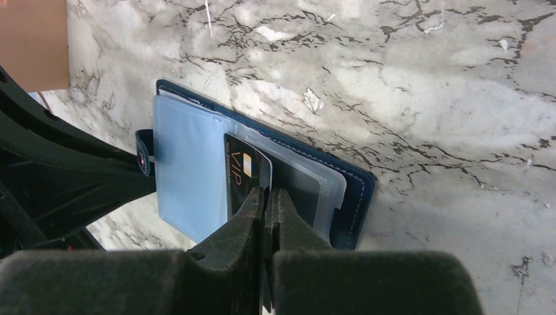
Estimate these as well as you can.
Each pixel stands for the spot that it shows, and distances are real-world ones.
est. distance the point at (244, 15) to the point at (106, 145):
13.3 centimeters
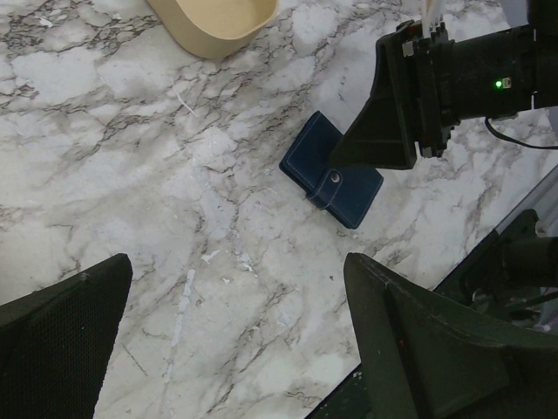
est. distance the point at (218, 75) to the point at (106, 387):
27.7 centimeters
